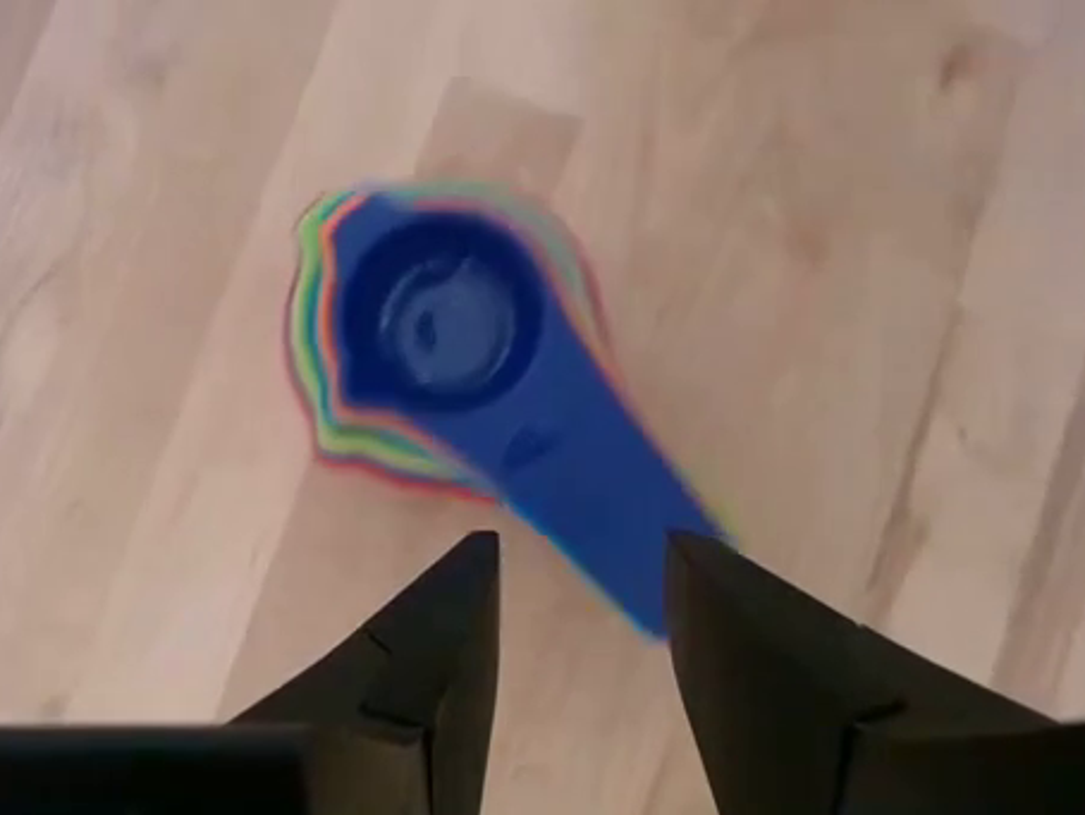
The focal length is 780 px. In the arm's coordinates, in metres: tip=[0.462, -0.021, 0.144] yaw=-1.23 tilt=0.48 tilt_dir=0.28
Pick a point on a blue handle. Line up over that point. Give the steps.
Blue handle: pixel (617, 500)
Going straight down, the gripper lands at: (535, 553)
Error right in the image ≈ 0.016 m
Error up in the image ≈ 0.013 m
Image right, in the arm's axes = (cos(yaw), sin(yaw)) = (cos(-1.23), sin(-1.23)) = (0.334, -0.942)
Image up, in the arm's axes = (-sin(yaw), cos(yaw)) = (0.942, 0.334)
Move = error right * image right + error up * image up = 0.016 * (0.334, -0.942) + 0.013 * (0.942, 0.334) = (0.018, -0.011) m
Goal = tip + move = (0.462, -0.021) + (0.018, -0.011) = (0.480, -0.032) m
Length of the move = sqrt(0.018^2 + (-0.011)^2) = 0.021 m
Already lined up (within 0.02 m)? 0.021 >= 0.02, so no
